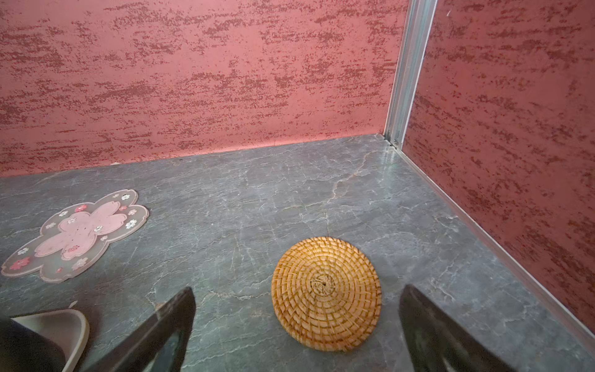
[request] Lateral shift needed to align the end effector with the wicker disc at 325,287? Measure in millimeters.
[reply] 30 mm right
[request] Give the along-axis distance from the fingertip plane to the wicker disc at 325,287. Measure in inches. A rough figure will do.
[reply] 3 in
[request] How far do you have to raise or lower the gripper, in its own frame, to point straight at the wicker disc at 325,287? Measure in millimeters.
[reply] 91 mm down
